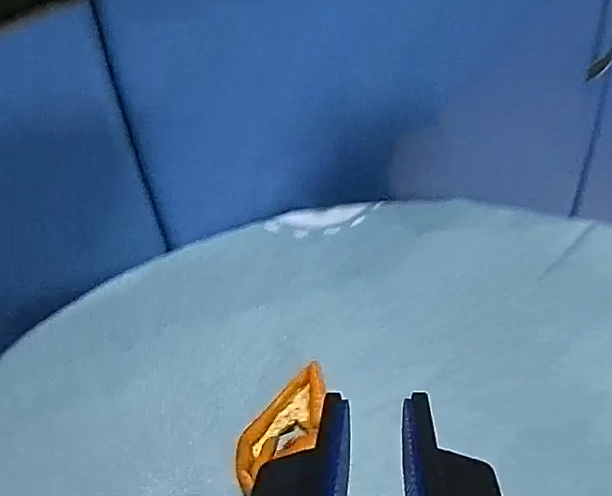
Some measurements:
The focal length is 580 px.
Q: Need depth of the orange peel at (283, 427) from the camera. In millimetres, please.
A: Somewhere near 227 millimetres.
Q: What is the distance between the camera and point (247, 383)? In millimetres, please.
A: 256 millimetres, roughly.
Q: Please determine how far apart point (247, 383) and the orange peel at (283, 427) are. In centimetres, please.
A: About 3.6 centimetres apart.
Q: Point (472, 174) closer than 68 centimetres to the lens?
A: Yes
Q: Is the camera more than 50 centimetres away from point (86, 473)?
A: No
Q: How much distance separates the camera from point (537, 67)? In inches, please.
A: Roughly 14.8 inches.
